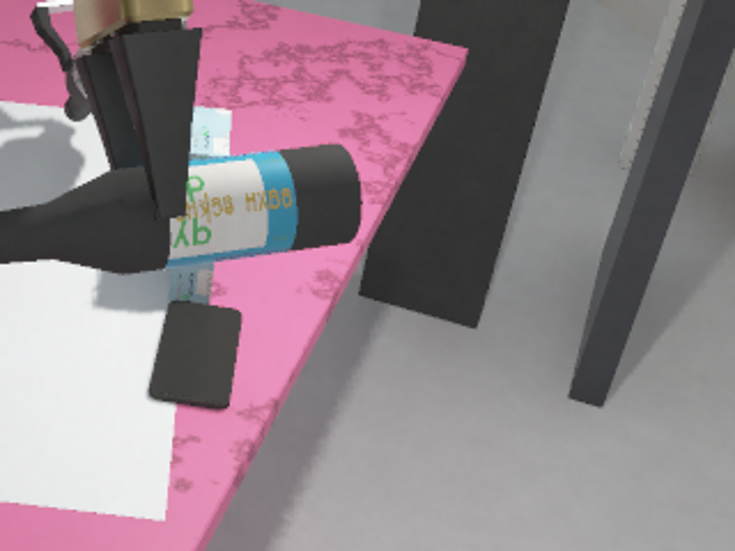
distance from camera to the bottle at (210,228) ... 715 mm.
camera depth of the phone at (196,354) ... 1140 mm.
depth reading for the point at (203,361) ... 1134 mm.
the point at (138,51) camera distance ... 665 mm.
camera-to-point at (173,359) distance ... 1129 mm.
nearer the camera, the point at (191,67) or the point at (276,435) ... The point at (191,67).
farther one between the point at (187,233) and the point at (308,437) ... The point at (308,437).
